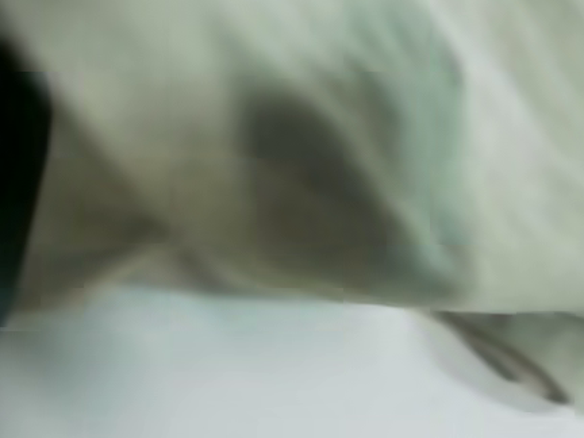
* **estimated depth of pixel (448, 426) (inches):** 6.5
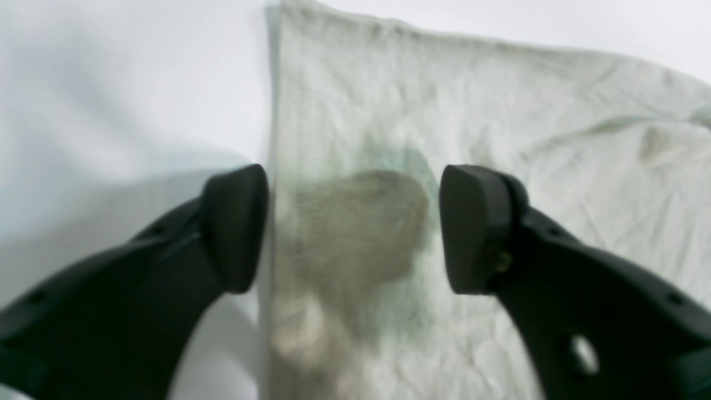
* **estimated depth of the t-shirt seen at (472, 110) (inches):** 5.4
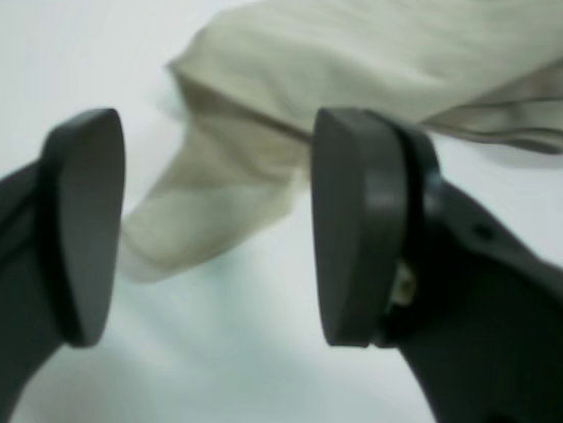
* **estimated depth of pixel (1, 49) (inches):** 14.6
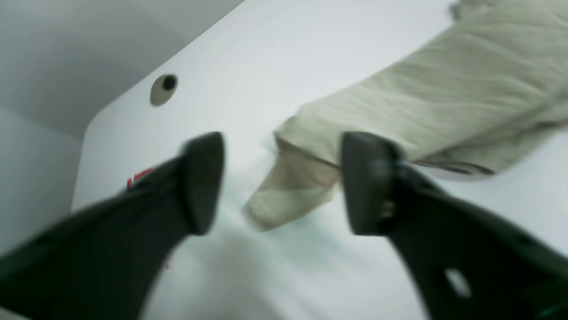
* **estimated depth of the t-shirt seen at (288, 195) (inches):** 9.1
